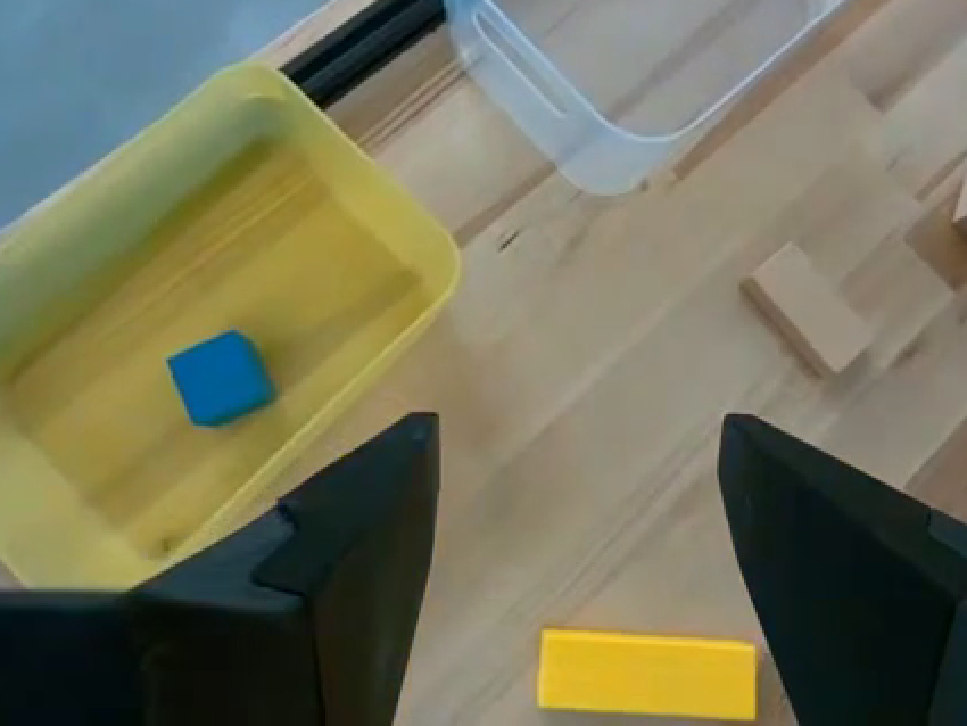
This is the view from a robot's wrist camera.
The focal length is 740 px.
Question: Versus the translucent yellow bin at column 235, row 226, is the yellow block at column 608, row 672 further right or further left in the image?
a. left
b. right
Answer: b

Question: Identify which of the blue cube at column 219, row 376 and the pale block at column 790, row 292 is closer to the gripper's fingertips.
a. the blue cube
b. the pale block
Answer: a

